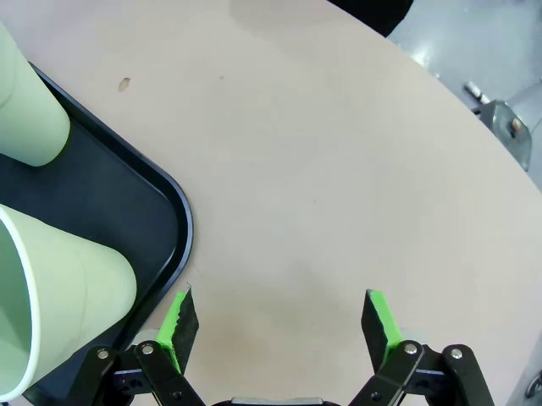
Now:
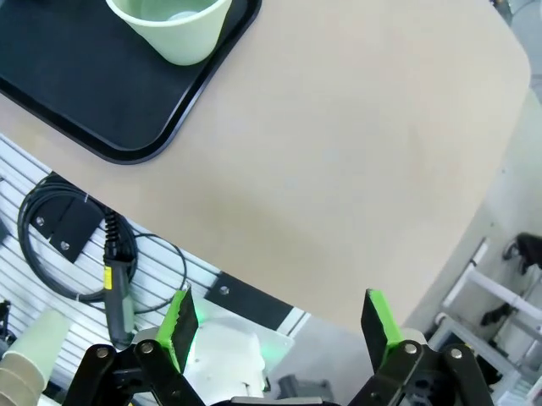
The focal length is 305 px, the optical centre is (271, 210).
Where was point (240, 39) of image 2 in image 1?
[167, 300]
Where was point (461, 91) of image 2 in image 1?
[480, 322]
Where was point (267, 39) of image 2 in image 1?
[203, 302]
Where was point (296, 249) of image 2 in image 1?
out of view
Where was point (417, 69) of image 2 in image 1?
[423, 315]
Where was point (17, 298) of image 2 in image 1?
out of view
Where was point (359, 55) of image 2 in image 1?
[337, 315]
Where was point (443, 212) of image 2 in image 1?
out of view
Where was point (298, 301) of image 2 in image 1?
out of view
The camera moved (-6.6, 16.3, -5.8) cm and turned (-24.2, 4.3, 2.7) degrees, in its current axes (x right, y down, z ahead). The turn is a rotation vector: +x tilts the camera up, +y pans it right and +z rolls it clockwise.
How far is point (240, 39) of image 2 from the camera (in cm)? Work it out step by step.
Match in image 1: (167, 300)
Lens distortion: too large to triangulate
Estimated depth ≈ 29.3 cm
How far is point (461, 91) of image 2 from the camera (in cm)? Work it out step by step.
Match in image 1: (480, 322)
Lens distortion: too large to triangulate
Estimated depth ≈ 36.0 cm
